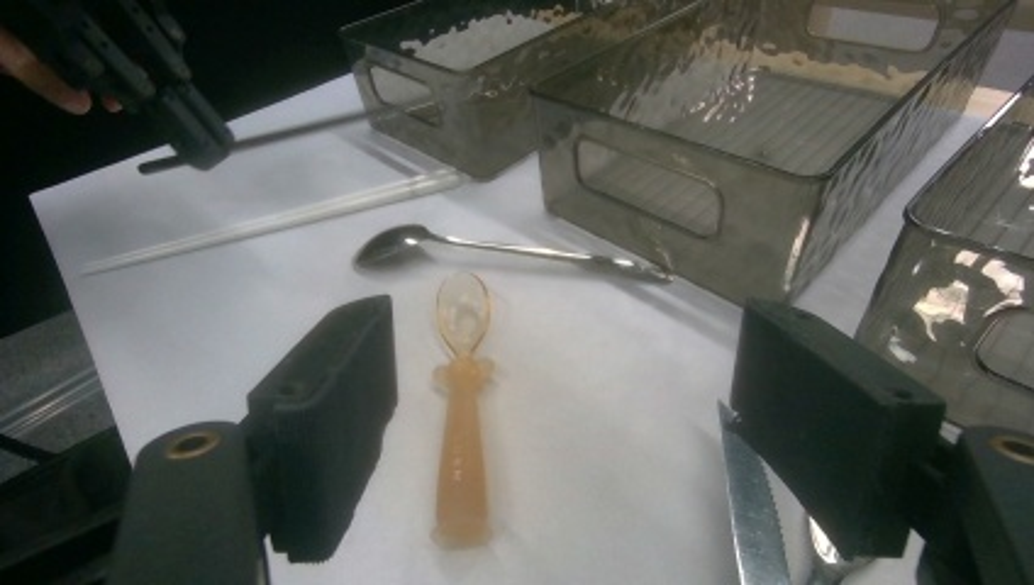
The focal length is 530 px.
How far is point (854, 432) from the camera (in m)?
0.07
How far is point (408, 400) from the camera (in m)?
0.24
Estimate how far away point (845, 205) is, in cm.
23.3
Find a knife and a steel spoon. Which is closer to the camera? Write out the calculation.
Knife: at (742, 469), depth: about 18.0 cm
Steel spoon: at (396, 240), depth: about 31.7 cm
Compare the depths: 18.0 < 31.7
Closer to the camera: knife
